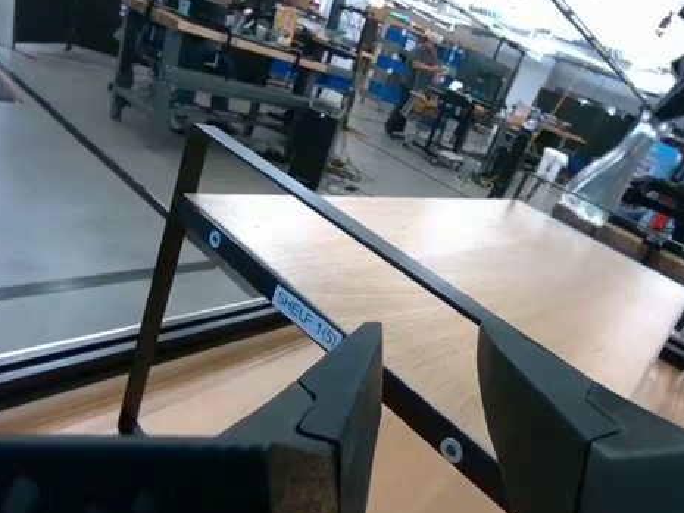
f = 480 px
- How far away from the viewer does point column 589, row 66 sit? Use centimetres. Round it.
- 436 cm
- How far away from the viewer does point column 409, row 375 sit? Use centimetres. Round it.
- 15 cm
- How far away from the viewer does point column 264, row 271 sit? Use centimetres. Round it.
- 19 cm
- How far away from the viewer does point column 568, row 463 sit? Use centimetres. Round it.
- 6 cm
